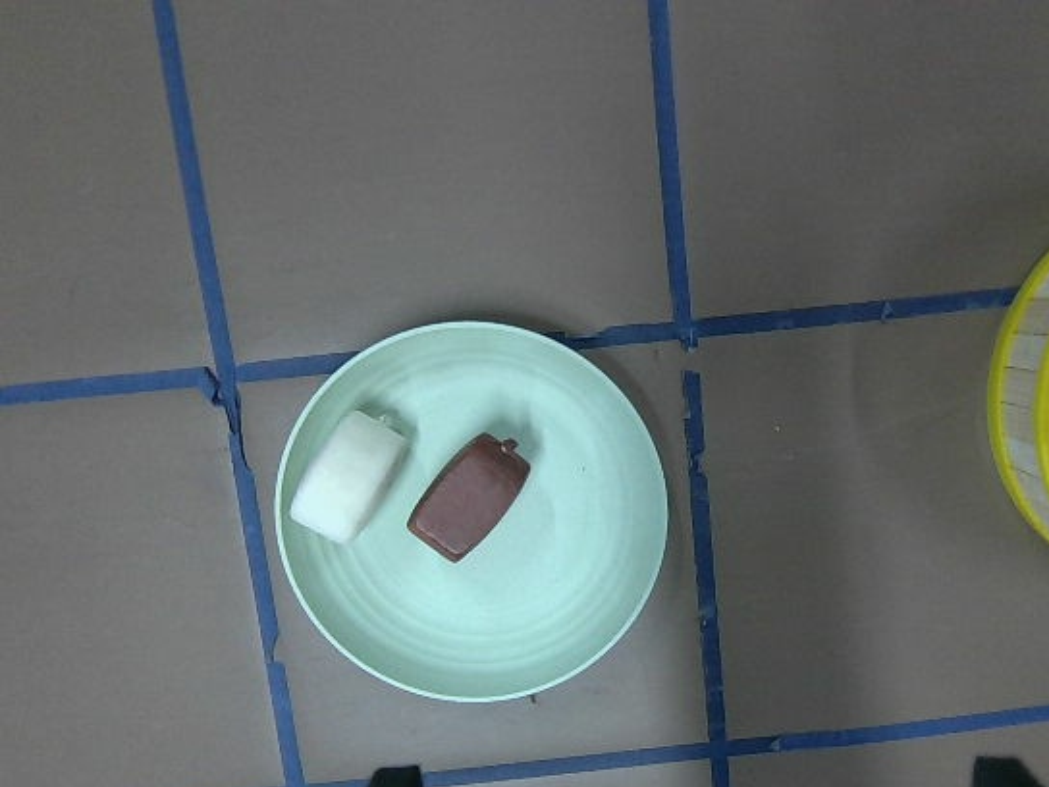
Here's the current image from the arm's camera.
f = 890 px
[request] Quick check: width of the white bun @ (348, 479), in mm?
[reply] Around 38 mm
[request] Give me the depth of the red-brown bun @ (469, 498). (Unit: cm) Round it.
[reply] Around 44 cm
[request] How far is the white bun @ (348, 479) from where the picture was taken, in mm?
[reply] Around 439 mm
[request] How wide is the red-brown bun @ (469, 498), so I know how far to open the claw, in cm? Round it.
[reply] Around 4 cm
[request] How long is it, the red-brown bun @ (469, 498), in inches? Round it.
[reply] Around 3 in
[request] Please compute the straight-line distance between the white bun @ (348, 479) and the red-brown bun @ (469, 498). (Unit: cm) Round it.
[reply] Around 6 cm
